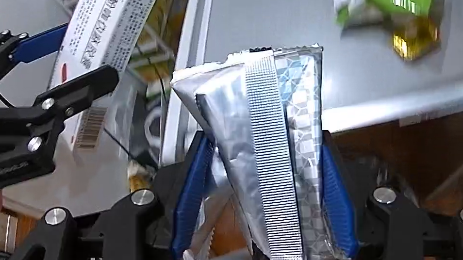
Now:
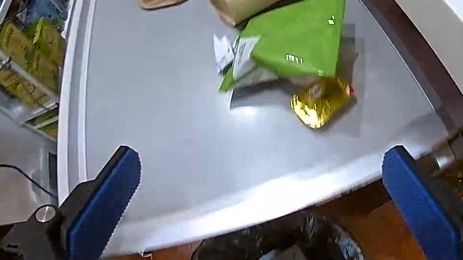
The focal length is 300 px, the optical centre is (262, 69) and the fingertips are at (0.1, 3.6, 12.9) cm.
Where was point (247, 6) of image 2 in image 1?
out of view
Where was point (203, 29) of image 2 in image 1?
out of view
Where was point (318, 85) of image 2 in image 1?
[413, 25]
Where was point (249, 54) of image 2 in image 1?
out of view
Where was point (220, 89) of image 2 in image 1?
[336, 21]
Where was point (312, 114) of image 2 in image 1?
[406, 49]
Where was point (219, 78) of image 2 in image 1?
[335, 14]
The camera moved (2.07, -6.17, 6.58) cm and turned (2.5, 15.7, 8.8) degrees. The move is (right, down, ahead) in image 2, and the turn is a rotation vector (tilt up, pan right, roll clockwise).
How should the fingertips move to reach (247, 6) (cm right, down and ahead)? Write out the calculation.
Same point in image 1: out of view, so can't triangulate
Depth by eye: about 29.6 cm
Right of the camera = (x - centre x) * depth / focal length = (247 - 262) * 29.6 / 300 = -1.5 cm
Down from the camera = (y - centre y) * depth / focal length = (6 - 69) * 29.6 / 300 = -6.2 cm
Offset = (right, down, depth) - fingertips = (-1.5, -6.2, 29.6) - (0.1, 3.6, 12.9) = (-1.6, -9.8, 16.7) cm
Would closing now pinch that exact spot? no
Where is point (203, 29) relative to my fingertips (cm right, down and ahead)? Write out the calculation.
Same point in image 1: out of view, so can't triangulate
Depth by eye: about 33.5 cm
Right of the camera: about -6.8 cm
Down from the camera: about -4.5 cm
Offset = (right, down, depth) - fingertips = (-6.8, -4.5, 33.5) - (0.1, 3.6, 12.9) = (-6.9, -8.1, 20.6) cm
Would closing now pinch that exact spot? no
